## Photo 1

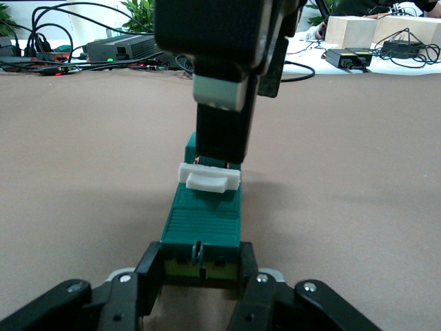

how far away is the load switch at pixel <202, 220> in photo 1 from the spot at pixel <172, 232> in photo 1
19 mm
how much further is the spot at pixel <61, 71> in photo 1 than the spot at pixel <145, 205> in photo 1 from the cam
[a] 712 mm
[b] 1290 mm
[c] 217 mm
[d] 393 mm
[d] 393 mm
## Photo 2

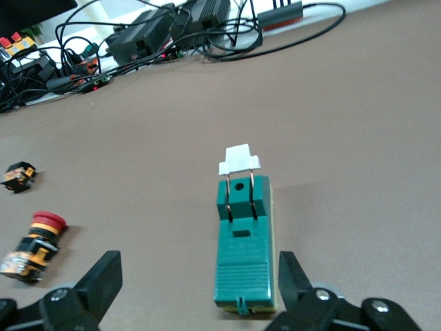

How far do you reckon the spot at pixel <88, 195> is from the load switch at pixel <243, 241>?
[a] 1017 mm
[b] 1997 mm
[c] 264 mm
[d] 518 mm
[c] 264 mm
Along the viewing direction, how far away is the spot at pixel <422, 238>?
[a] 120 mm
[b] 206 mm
[b] 206 mm
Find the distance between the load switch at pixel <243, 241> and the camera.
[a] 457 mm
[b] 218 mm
[b] 218 mm
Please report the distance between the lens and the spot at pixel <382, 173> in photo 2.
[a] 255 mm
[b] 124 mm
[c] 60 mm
[a] 255 mm
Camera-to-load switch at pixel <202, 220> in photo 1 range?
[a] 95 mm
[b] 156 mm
[b] 156 mm
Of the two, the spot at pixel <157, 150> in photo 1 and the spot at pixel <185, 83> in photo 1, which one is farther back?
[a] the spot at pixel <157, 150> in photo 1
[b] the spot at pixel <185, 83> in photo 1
[b] the spot at pixel <185, 83> in photo 1
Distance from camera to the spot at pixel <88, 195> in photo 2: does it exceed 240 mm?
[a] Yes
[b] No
[a] Yes
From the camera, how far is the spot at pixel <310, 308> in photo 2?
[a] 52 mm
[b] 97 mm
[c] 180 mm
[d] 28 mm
[b] 97 mm
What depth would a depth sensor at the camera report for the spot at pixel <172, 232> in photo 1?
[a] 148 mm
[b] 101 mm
[a] 148 mm
